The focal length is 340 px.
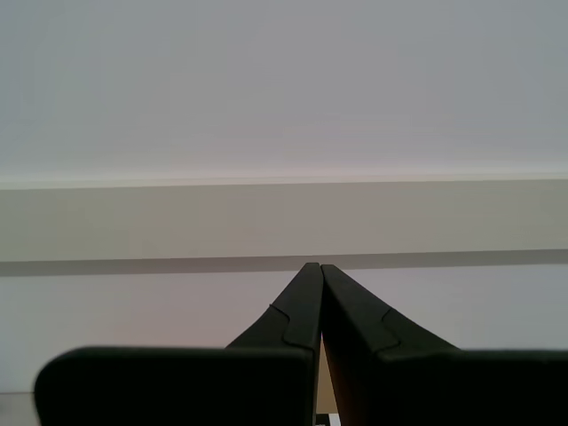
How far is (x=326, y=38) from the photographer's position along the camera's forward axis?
34.6 centimetres

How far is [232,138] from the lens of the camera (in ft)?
1.203

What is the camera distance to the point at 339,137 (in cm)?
36.5

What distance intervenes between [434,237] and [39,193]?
493 millimetres

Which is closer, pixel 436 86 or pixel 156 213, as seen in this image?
pixel 436 86

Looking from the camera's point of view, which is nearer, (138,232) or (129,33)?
(129,33)

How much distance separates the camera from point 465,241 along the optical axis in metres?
0.436

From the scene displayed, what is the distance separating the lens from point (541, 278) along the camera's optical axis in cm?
50.7

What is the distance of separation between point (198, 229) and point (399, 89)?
28.4 centimetres

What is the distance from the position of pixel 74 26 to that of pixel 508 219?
0.558 meters

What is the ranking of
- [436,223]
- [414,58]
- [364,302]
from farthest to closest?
[436,223], [414,58], [364,302]

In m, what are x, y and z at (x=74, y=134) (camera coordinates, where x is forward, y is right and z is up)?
(0.386, -0.245, 0.091)

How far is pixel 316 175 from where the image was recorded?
0.409 metres

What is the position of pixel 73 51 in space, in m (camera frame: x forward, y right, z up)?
(0.368, -0.234, 0.177)

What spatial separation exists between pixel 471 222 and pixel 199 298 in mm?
378

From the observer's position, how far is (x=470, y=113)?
35.9cm

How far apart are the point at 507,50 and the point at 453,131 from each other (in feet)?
0.314

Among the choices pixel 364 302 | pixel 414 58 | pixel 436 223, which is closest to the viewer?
pixel 364 302

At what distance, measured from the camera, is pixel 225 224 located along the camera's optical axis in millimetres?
432

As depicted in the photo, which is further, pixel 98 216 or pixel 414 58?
pixel 98 216

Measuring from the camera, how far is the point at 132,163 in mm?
392

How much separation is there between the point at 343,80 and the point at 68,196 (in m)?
0.349

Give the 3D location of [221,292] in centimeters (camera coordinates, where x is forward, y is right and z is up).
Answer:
(49.0, -9.8, -11.1)
